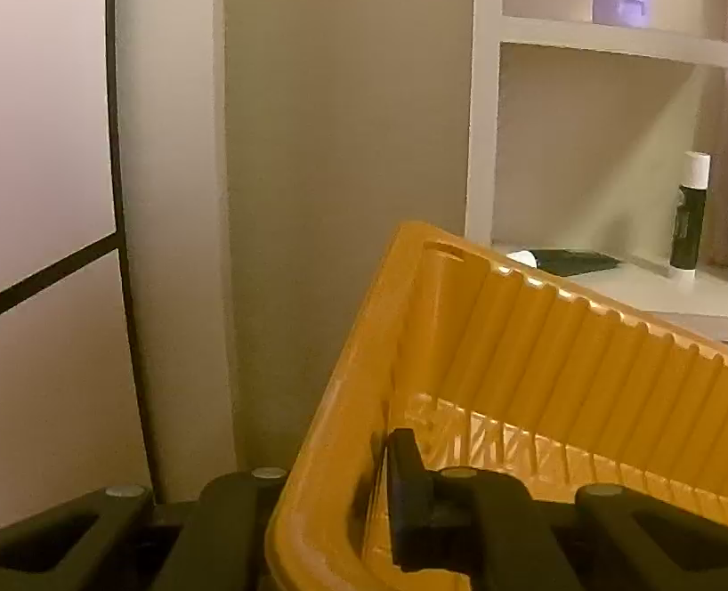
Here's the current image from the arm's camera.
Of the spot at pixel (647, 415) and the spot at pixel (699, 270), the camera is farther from the spot at pixel (699, 270).
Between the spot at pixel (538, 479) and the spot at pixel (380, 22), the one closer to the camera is the spot at pixel (538, 479).
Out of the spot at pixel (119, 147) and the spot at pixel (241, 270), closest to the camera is the spot at pixel (119, 147).
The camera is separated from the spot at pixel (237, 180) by 41.2 centimetres.
